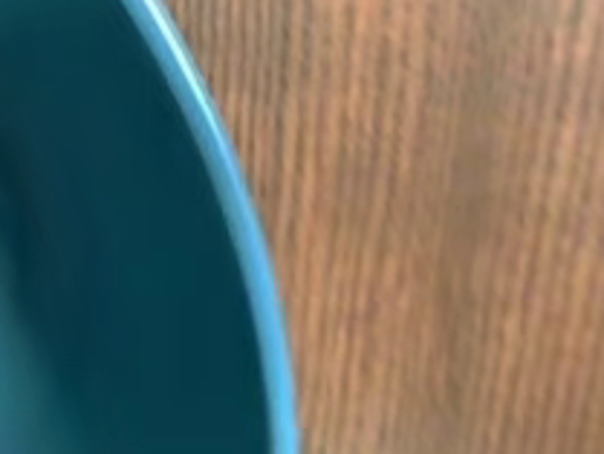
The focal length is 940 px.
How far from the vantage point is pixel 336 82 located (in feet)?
0.450

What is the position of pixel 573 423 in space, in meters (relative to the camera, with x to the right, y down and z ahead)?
(0.042, 0.031, 0.158)

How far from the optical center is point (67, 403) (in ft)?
0.451

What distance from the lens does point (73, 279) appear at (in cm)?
12.9

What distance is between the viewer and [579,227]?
14.6 centimetres

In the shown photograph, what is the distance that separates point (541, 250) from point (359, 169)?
30mm

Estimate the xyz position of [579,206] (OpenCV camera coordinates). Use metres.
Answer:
(0.039, -0.003, 0.145)

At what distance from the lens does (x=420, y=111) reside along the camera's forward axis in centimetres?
14.0

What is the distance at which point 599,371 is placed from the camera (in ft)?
0.509

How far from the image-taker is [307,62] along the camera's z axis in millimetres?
136

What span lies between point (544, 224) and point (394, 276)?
0.023m

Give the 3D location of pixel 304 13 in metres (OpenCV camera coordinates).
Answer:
(0.000, -0.030, 0.134)

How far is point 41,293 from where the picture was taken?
0.135 meters

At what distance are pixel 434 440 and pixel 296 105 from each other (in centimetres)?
6.0

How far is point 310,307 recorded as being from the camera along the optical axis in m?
0.149

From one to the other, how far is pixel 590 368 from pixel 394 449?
3.3 centimetres
